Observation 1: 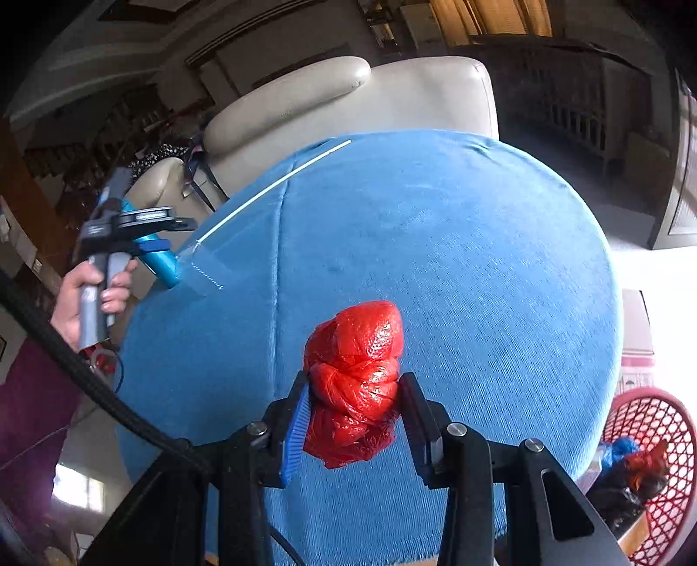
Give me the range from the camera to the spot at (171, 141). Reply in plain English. The z-distance from the camera to the spot at (171, 141) is 2100 mm.
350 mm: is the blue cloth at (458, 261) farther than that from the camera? Nope
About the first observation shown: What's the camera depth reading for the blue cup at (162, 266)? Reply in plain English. Relative to the camera, the blue cup at (162, 266) sits at a depth of 440 mm.
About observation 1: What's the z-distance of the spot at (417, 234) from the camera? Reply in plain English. Seen from the camera, the spot at (417, 234) lies at a depth of 292 mm.
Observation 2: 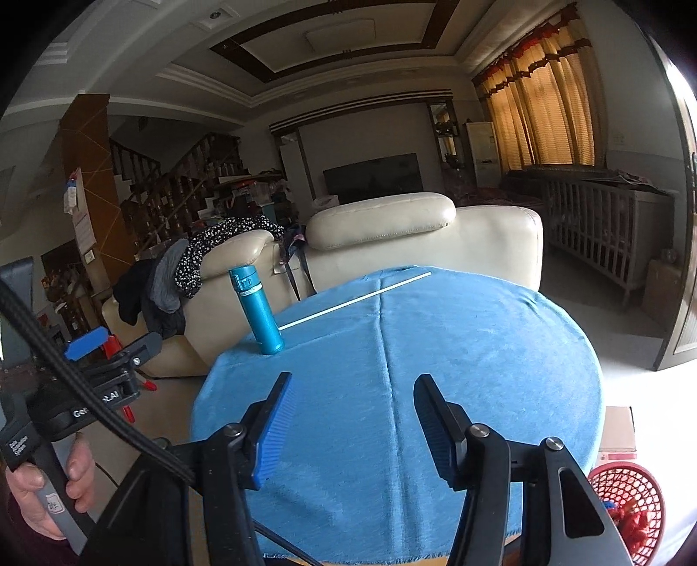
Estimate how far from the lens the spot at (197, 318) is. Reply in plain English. Measured from the camera, the spot at (197, 318) is 1128 mm away.
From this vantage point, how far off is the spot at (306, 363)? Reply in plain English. The photo places the spot at (306, 363) at a depth of 569 mm.
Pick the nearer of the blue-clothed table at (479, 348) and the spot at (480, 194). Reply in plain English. Of the two, the blue-clothed table at (479, 348) and the spot at (480, 194), the one nearest the camera is the blue-clothed table at (479, 348).
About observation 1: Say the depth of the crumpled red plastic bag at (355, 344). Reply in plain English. The camera is separated from the crumpled red plastic bag at (355, 344) by 110 mm.
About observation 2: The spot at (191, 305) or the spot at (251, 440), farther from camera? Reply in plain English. Comparing the spot at (191, 305) with the spot at (251, 440), the object at greater depth is the spot at (191, 305).
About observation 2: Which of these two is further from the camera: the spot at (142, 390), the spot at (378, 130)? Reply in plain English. Checking the spot at (142, 390) against the spot at (378, 130), the farther from the camera turns out to be the spot at (378, 130).
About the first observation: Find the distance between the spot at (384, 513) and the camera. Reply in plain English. Looking through the camera, the spot at (384, 513) is about 140 mm away.
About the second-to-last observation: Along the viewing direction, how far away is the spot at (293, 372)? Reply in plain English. By my estimate, the spot at (293, 372) is 238 mm from the camera.
